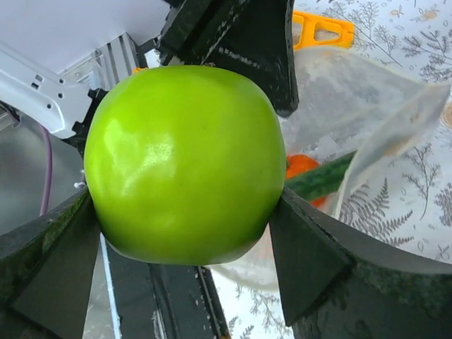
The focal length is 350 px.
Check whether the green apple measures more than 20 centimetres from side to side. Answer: no
